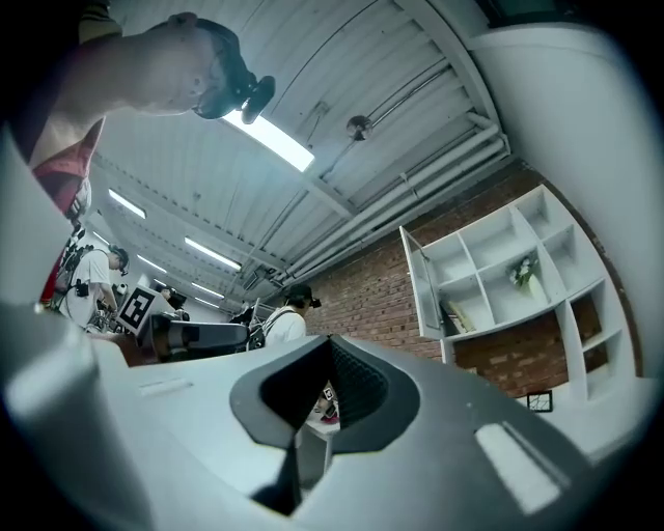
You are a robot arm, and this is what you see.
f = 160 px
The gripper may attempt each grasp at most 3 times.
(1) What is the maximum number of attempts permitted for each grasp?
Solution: A maximum of 3 attempts is permitted for each grasp.
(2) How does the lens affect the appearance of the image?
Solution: The image has strong wide-angle distortion, with curved lines and dark corners.
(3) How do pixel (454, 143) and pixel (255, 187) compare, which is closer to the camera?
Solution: Pixel (454, 143)
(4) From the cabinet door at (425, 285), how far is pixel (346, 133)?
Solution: About 1.53 m
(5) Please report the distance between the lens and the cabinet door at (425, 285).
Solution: About 0.80 m
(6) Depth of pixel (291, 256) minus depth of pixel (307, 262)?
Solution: About 0.53 m
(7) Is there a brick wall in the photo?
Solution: Yes, there is.
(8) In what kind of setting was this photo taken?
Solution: It was taken indoors, in a large room with exposed pipes along the ceiling and several people present.
